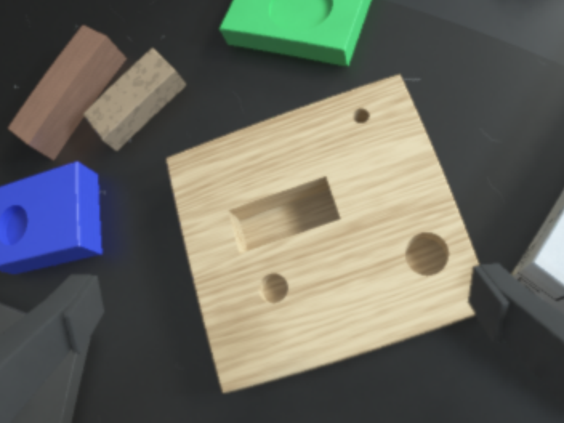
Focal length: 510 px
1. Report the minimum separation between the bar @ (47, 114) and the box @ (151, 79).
1.4 centimetres
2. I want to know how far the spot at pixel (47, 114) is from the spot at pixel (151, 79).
6.2 centimetres
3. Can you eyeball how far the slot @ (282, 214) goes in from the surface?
1.7 centimetres
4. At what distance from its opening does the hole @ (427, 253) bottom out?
1.2 centimetres
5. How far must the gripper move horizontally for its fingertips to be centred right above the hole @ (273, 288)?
2.1 centimetres
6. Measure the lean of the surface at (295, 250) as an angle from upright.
90°
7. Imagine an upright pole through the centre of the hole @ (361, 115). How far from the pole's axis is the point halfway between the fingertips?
8.6 centimetres
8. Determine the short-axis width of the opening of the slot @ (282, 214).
2.0 centimetres
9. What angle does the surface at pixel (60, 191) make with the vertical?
90°
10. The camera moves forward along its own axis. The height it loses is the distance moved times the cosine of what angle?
20°
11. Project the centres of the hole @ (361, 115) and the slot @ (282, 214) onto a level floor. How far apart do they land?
5.5 centimetres
